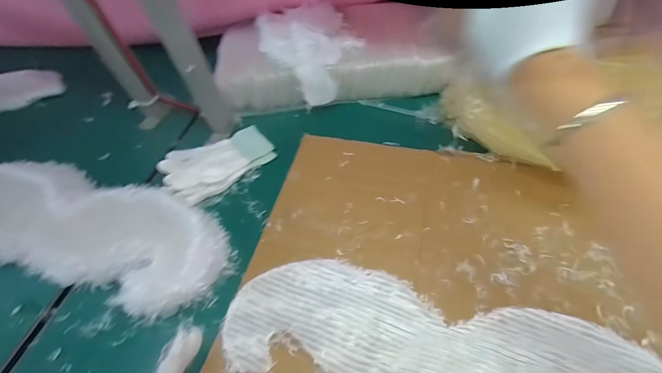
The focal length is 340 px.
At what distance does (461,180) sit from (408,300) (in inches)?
7.77

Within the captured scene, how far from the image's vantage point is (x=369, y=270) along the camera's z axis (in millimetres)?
400

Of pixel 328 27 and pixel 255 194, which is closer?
pixel 255 194

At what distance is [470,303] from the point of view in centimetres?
36.9

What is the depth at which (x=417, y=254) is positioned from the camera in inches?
16.59

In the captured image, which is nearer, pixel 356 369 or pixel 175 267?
pixel 356 369

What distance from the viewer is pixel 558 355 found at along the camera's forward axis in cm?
32.6

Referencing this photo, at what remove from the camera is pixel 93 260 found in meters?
0.416

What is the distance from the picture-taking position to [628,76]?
1.301ft

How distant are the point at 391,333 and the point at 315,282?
4.15 inches

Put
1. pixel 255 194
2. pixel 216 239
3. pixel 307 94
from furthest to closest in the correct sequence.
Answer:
1. pixel 307 94
2. pixel 255 194
3. pixel 216 239

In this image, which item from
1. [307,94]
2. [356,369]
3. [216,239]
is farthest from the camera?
[307,94]

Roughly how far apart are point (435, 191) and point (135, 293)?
39.0 cm

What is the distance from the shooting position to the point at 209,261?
41.5 cm

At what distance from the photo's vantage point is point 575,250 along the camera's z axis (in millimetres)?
392

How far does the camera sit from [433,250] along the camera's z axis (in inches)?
16.58

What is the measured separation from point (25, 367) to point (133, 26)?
47.4 centimetres

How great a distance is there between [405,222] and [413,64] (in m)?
0.278

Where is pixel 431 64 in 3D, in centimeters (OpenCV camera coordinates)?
(16.8, -20.3, 56.5)

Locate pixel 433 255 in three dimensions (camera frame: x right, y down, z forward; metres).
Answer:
(0.129, 0.087, 0.417)

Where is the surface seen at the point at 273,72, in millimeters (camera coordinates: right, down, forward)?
(-94, -189, 580)

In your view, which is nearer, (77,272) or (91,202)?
(77,272)

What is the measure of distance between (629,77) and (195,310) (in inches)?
23.34
